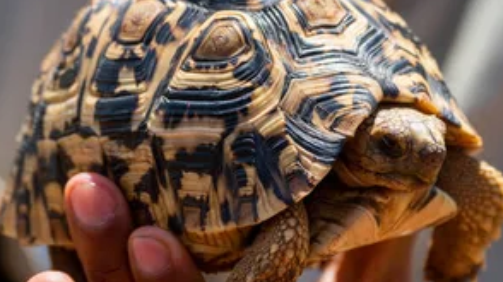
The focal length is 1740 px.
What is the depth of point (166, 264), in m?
0.489
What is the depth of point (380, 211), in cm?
49.3
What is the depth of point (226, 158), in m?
0.486
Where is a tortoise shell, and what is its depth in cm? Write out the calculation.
Position in the image: (214, 88)
Endpoints: (19, 146), (413, 33)
Size in pixels = √((413 - 19)² + (146 - 33)²) = 410 px
Actual size ≈ 11.8 cm
Distance = focal length · actual size / size in pixels = 1740 · 11.8 / 410 = 50.1 cm
